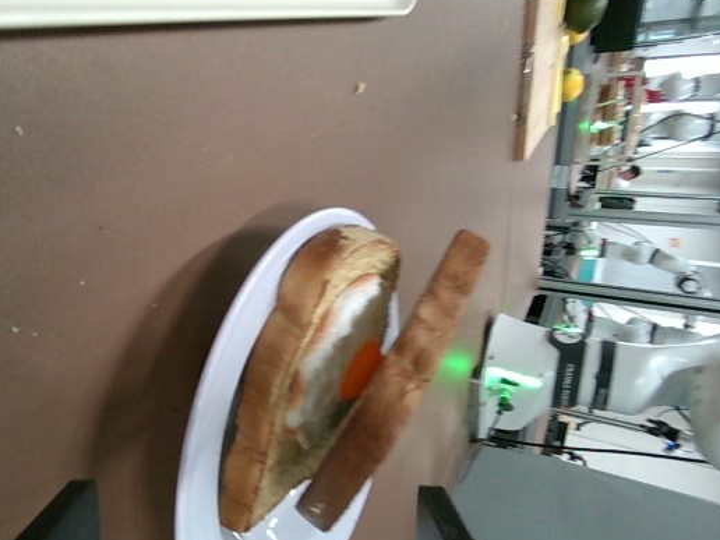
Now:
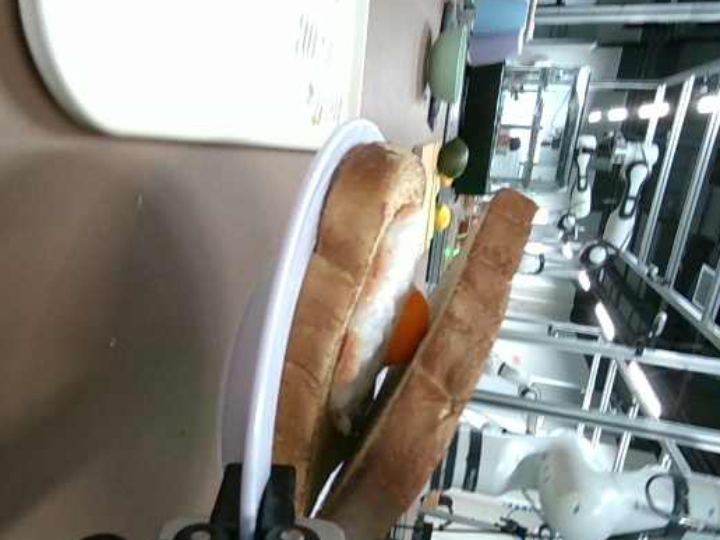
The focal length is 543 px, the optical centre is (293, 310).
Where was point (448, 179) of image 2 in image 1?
[581, 34]
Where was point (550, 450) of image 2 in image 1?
[708, 364]
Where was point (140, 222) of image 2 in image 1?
[33, 163]
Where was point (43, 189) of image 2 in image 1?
out of view
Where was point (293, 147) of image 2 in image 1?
[315, 19]
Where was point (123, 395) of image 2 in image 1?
[59, 388]
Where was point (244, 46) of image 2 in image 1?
out of view
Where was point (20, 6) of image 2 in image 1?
out of view
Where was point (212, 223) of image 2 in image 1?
[180, 144]
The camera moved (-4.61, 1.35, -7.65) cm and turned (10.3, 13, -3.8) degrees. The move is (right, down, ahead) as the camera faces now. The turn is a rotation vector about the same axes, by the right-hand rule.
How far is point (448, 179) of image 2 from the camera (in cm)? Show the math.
Same point in image 1: (581, 34)
Lens distortion: small
Corrected for the turn = (581, 34) rotated by (-10.3, -13, 3.8) degrees = (437, 178)
Shift in x = 437 − 448 = -11 px
Pixels from centre = 437 − 293 = 144 px
Depth = (focal length × move right − pixels from centre × move ahead) ÷ shift = (543 × (-4.61) − 144 × (-7.65)) ÷ (-11) = (-2503.23 − (-1101.6)) ÷ (-11) = -1401.63 ÷ (-11) = 127.4 cm
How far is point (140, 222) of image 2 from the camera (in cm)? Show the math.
Same point in image 1: (33, 163)
Lens distortion: small
Corrected for the turn = (33, 163) rotated by (-10.3, -13, 3.8) degrees = (-117, 228)
Shift in x = -117 − 140 = -257 px
Pixels from centre = -117 − 293 = -410 px
Depth = (focal length × move right − pixels from centre × move ahead) ÷ shift = (543 × (-4.61) − (-410) × (-7.65)) ÷ (-257) = (-2503.23 − 3136.5) ÷ (-257) = -5639.73 ÷ (-257) = 21.9 cm
